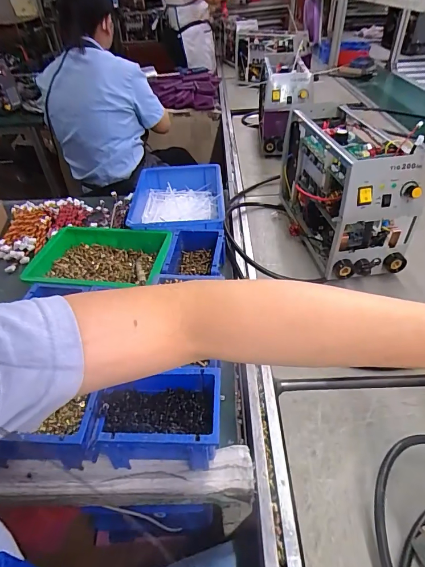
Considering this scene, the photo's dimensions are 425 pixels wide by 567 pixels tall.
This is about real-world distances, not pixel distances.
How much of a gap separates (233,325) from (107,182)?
4.039ft

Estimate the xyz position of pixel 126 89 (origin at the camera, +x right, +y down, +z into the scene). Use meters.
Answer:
(-0.296, -0.671, 1.220)

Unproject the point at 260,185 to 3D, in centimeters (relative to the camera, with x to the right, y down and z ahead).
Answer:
(14.0, -28.4, 102.7)

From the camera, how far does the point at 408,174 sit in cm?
58.9

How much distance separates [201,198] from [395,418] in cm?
62.5

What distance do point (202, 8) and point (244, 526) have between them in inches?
112.03

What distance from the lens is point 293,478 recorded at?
0.443 metres

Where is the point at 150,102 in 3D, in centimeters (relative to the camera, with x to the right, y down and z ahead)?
(-22.5, -65.7, 128.5)

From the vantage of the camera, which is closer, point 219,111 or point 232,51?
point 219,111

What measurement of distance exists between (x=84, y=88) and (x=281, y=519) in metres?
1.339

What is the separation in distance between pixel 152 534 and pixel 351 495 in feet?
1.394

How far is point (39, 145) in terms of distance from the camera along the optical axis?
182.7 cm

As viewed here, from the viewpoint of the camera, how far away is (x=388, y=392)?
1.726 feet

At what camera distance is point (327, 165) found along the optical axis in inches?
26.69

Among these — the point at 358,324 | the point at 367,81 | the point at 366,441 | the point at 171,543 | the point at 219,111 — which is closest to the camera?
the point at 358,324

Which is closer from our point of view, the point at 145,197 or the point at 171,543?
the point at 171,543

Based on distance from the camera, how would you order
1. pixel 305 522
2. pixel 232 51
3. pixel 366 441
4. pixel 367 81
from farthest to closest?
pixel 232 51 > pixel 367 81 > pixel 366 441 > pixel 305 522

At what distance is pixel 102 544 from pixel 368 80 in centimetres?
220.6

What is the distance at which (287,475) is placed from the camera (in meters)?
0.447

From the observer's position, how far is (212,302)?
26.1cm

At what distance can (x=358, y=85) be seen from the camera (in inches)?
75.31

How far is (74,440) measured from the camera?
395mm
